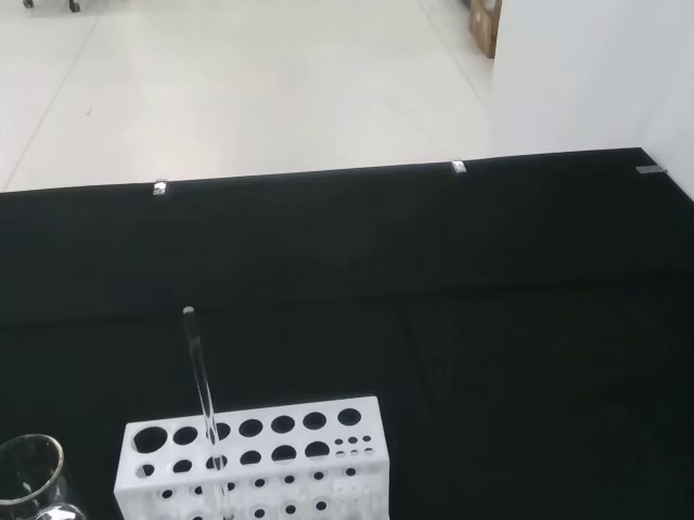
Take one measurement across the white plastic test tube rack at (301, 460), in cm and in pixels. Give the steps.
Physical span ~ 22.6 cm
Opposite edges: (120, 458), (387, 458)
Apparent span = 387 - 120 = 267 px
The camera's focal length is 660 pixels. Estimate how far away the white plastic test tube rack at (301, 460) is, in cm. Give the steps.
Distance = focal length * physical span / apparent span = 660 * 22.6 / 267 = 55.9 cm
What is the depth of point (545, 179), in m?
1.106
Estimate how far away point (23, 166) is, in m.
2.660
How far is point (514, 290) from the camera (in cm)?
87.6
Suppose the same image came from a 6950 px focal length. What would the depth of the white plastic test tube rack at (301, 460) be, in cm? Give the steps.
Distance = focal length * physical span / apparent span = 6950 * 22.6 / 267 = 588.3 cm
